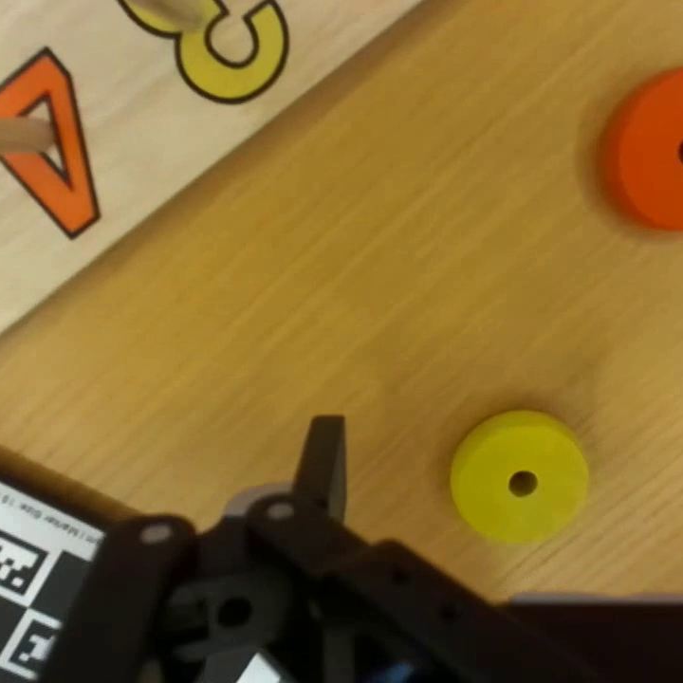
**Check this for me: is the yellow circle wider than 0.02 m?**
Yes

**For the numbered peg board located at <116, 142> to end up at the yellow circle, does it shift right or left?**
Right

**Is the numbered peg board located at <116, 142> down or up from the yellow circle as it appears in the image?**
Up

